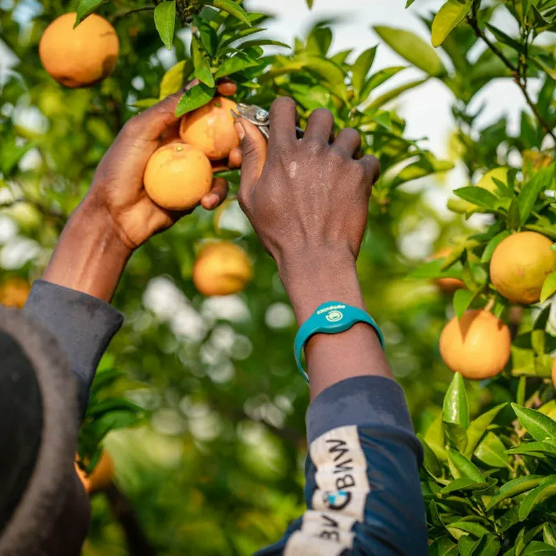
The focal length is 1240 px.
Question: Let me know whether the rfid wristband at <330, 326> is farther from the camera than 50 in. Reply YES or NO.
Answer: NO

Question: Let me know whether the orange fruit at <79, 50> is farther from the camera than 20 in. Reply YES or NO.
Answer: YES

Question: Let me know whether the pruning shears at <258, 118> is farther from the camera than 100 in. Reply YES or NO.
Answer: NO

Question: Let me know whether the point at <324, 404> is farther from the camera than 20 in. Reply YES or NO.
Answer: YES

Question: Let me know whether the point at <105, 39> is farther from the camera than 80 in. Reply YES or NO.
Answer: NO

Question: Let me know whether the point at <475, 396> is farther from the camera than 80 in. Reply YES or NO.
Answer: NO

